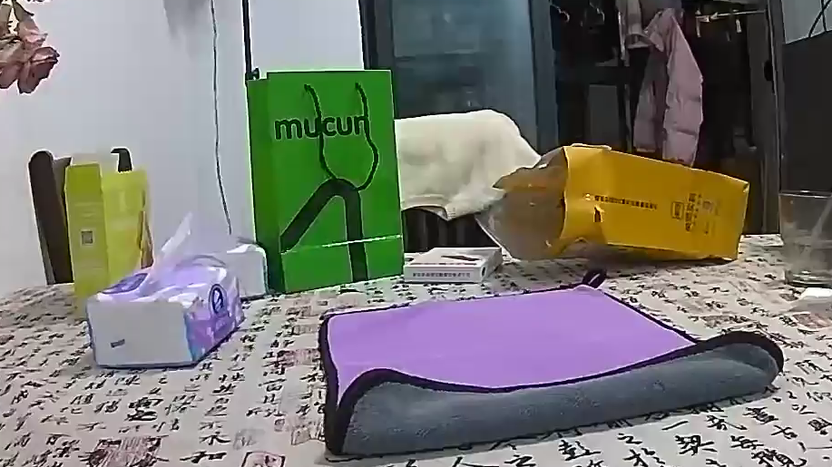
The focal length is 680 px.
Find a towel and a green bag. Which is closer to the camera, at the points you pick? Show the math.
Towel: at (506, 354), depth: about 51.4 cm
Green bag: at (324, 181), depth: about 81.9 cm
Comparison: 51.4 < 81.9
Closer to the camera: towel
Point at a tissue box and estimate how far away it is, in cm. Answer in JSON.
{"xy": [167, 317], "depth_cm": 52.8}
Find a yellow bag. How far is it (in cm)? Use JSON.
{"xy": [632, 208], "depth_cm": 77.6}
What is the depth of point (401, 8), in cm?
229.7
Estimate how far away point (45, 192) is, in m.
1.073
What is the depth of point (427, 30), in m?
2.325
